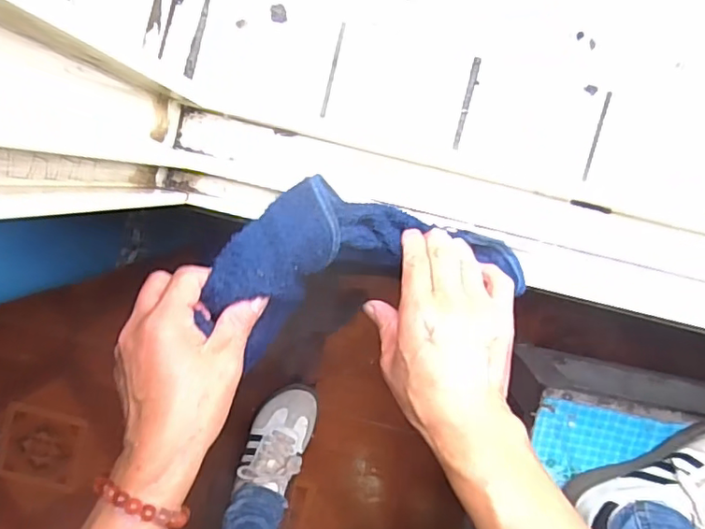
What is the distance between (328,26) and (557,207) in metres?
0.217

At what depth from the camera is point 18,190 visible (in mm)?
239

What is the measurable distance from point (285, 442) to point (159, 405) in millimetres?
591

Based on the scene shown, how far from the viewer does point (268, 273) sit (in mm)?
361

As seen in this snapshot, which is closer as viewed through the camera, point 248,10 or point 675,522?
point 248,10

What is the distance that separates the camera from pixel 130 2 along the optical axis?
36.9cm

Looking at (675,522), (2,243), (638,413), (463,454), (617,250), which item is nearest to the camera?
(463,454)

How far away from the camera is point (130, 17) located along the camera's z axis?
37.4 cm

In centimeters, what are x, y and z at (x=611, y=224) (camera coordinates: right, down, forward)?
(19.0, -2.9, 42.0)

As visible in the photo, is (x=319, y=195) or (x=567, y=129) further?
(x=567, y=129)

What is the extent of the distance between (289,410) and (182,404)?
0.588m

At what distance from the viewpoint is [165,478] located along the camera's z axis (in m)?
0.298

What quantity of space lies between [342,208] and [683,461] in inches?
19.15

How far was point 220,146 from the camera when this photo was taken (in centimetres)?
42.0

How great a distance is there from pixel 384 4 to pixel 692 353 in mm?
1048

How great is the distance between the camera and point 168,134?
1.323ft

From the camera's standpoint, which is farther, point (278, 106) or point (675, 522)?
point (675, 522)

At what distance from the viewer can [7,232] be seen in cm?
49.6

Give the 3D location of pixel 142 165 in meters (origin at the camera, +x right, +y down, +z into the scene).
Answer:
(-0.136, -0.064, 0.372)

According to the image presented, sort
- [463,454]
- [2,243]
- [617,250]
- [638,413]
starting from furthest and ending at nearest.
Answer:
[638,413] → [2,243] → [617,250] → [463,454]

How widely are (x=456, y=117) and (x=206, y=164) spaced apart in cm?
19.1

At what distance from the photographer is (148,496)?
0.958 ft

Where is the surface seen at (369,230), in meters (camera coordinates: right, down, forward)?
(0.012, -0.023, 0.393)
